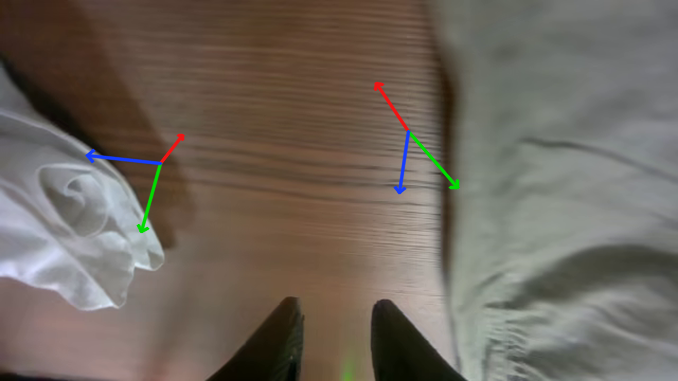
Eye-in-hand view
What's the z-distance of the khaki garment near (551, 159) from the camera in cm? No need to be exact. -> 13
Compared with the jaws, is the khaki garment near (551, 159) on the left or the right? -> right
